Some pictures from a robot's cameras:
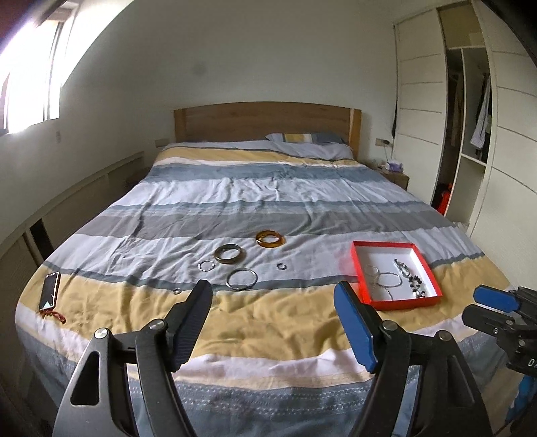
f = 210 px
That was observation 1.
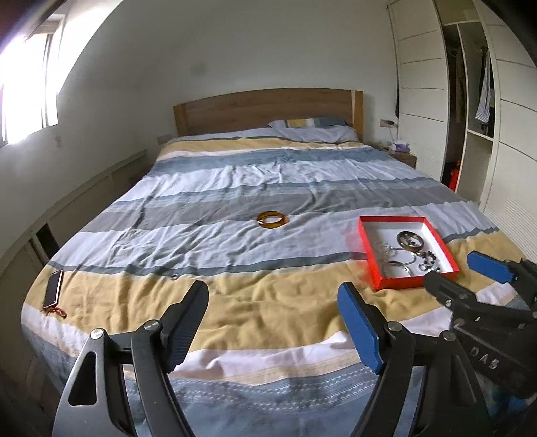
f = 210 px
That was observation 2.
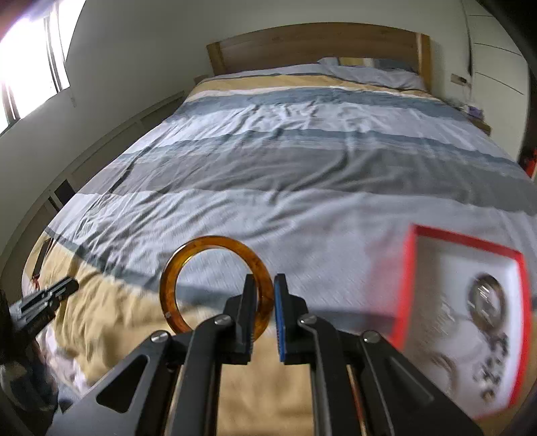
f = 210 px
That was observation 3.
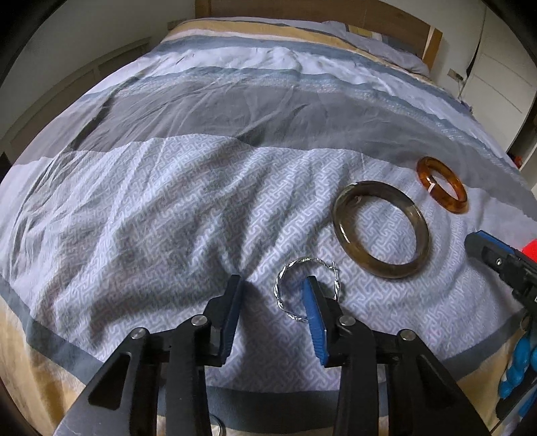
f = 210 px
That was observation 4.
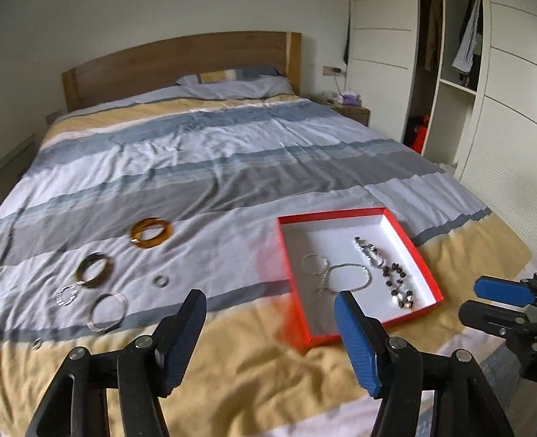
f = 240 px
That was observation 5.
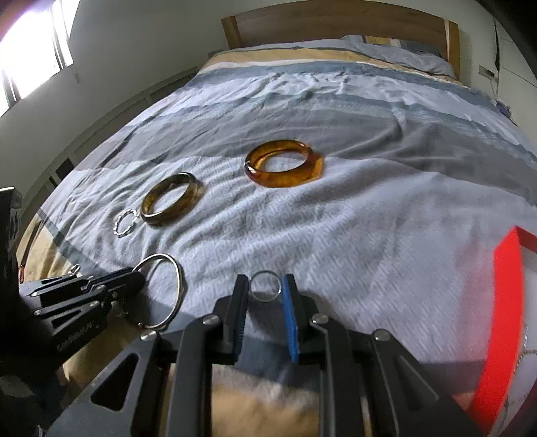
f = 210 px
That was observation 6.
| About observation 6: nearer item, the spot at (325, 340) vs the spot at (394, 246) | spot at (325, 340) |
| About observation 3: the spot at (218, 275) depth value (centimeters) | 23 |
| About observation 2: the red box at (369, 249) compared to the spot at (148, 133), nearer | red box at (369, 249) |
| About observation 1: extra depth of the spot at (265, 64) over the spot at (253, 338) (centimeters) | 121 |
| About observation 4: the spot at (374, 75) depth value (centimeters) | 43 |
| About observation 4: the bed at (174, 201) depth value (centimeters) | 12 |
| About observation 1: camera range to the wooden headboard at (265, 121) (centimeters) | 177 |
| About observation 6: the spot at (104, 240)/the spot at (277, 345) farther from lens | spot at (104, 240) |
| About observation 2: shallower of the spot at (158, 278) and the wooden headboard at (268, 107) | spot at (158, 278) |
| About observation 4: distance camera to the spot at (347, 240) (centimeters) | 12 |
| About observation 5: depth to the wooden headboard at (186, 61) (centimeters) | 141 |
